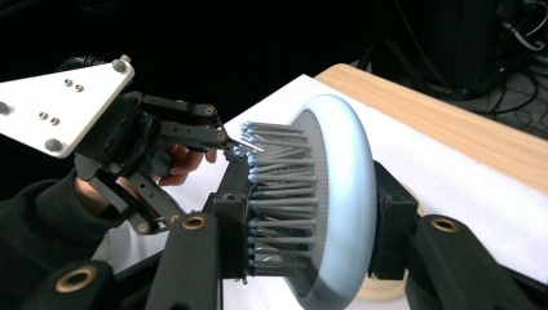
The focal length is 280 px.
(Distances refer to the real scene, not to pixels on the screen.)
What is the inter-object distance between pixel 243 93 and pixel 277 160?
1.196 meters

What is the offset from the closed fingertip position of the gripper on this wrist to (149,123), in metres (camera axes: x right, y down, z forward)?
(-0.099, -0.030, 0.091)

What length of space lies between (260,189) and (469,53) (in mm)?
1474

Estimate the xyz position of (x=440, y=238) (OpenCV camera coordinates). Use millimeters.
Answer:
(38, 19, 63)

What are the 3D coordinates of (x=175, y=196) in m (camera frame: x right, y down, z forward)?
(-0.175, 0.075, 0.500)

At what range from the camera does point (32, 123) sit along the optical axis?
0.154 metres

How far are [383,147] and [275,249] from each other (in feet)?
1.242

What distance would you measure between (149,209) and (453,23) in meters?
1.429

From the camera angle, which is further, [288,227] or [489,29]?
[489,29]

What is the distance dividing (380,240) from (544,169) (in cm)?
40.7

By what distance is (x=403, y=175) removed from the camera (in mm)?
379

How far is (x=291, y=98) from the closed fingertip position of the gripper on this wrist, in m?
0.495

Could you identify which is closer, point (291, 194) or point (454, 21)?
point (291, 194)

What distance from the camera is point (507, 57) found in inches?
49.93

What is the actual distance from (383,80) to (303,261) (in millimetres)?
562

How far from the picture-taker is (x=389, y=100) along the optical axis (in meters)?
0.524

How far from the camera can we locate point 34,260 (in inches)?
9.49

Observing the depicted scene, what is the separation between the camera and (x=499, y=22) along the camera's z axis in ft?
3.784

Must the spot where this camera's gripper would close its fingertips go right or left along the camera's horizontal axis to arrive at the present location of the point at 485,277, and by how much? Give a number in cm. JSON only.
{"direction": "right", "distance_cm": 3.1}

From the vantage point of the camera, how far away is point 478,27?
1.130m

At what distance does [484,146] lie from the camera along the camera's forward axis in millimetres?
394

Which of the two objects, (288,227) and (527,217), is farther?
(527,217)

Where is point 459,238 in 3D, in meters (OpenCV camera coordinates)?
(0.042, 0.019, 0.063)

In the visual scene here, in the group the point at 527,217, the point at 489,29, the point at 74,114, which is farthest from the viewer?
the point at 489,29

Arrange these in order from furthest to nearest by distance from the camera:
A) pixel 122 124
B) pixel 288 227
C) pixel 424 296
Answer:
pixel 122 124 → pixel 288 227 → pixel 424 296

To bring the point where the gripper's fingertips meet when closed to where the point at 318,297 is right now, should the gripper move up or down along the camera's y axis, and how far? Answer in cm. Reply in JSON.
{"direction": "down", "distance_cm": 3.4}

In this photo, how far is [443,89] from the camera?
1376 mm
